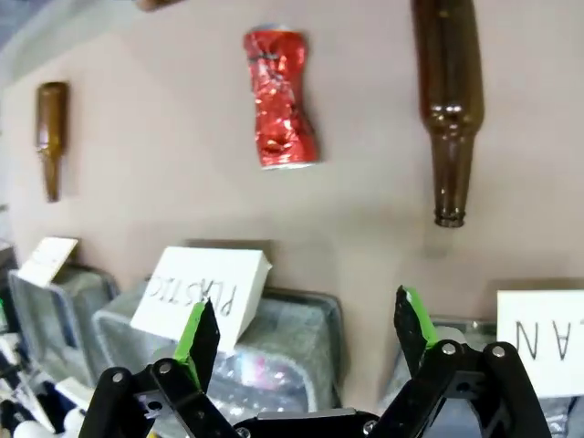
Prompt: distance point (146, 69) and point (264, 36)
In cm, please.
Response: Around 18.8 cm

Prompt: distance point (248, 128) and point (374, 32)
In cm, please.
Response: Around 13.9 cm

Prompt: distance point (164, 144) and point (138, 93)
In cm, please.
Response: Around 7.7 cm

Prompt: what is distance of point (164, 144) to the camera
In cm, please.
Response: Around 34.8 cm

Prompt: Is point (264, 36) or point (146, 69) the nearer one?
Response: Point (264, 36)

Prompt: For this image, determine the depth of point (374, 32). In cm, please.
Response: Around 22.6 cm

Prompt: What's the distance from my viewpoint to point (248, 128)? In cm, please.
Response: Around 29.4 cm

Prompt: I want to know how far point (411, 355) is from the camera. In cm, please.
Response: Around 11.4 cm

